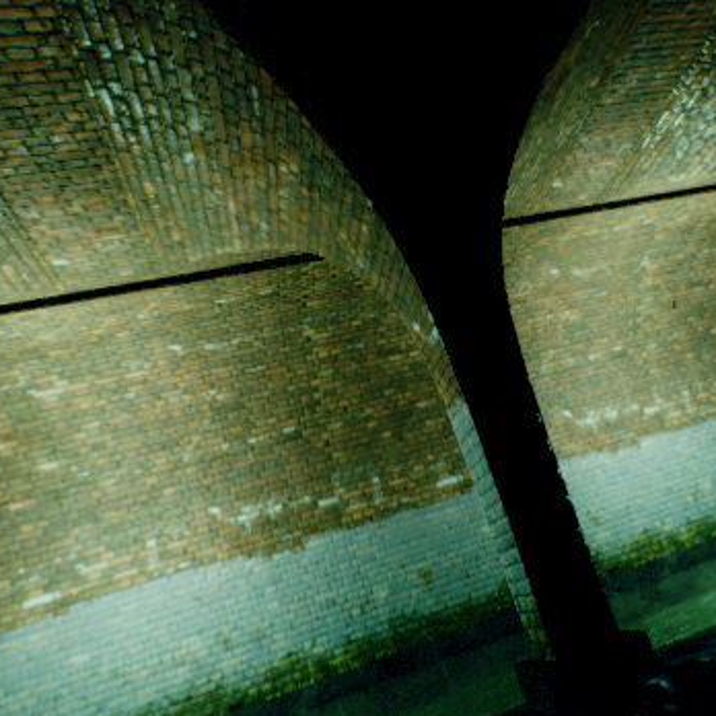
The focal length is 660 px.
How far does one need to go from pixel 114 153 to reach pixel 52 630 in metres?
5.72

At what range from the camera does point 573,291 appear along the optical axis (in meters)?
9.15

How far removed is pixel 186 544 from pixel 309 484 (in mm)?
1617

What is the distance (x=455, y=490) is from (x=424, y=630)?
178cm

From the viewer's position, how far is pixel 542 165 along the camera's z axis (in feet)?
21.1

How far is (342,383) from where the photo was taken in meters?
8.87

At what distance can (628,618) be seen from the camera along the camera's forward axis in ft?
25.7

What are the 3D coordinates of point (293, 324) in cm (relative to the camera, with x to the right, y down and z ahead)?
(-74, -44, 826)

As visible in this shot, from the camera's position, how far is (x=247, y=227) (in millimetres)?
5733

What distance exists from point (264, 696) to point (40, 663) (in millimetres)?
2483

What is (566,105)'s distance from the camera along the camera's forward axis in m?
5.56

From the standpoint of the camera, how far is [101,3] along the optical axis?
12.7 feet

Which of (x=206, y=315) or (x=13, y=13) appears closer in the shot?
(x=13, y=13)

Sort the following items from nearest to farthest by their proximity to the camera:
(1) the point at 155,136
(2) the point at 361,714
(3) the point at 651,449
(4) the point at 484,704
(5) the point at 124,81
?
(5) the point at 124,81 < (1) the point at 155,136 < (4) the point at 484,704 < (2) the point at 361,714 < (3) the point at 651,449

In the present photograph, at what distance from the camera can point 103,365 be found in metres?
7.94

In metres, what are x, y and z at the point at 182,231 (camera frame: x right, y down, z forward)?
(-1.51, -1.14, 6.05)

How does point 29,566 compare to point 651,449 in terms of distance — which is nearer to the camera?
point 29,566

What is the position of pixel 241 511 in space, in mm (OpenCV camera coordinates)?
(-1393, 1905, 8648)

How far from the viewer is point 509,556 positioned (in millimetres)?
4021

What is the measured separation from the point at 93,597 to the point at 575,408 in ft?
21.9

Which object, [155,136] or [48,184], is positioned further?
[48,184]

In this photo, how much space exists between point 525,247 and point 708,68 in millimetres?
2951

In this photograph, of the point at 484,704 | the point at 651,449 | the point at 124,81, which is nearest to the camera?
the point at 124,81
